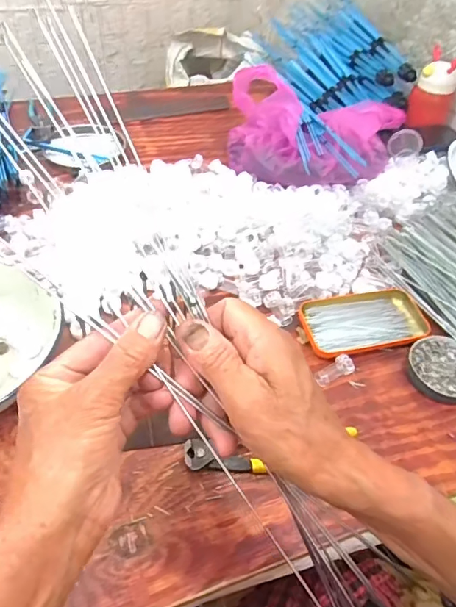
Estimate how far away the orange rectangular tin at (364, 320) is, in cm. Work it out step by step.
Edges: (304, 332), (421, 310)
Real span ≈ 14.1 cm
Apparent span = √((421 − 304)² + (332 − 310)²) = 119 px
Focal length ≈ 480 px
Distance from the camera = focal length × real span / apparent span = 480 × 14.1 / 119 = 56.9 cm
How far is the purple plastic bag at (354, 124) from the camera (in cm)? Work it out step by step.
Edges: (233, 104), (387, 155)
Real span ≈ 25.4 cm
Apparent span = √((387 − 233)² + (155 − 104)²) = 162 px
Distance from the camera = focal length × real span / apparent span = 480 × 25.4 / 162 = 75.3 cm
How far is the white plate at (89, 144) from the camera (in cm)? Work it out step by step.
Edges: (43, 152), (122, 138)
Real span ≈ 13.2 cm
Apparent span = √((122 − 43)² + (152 − 138)²) = 80 px
Distance from the camera = focal length × real span / apparent span = 480 × 13.2 / 80 = 79.2 cm
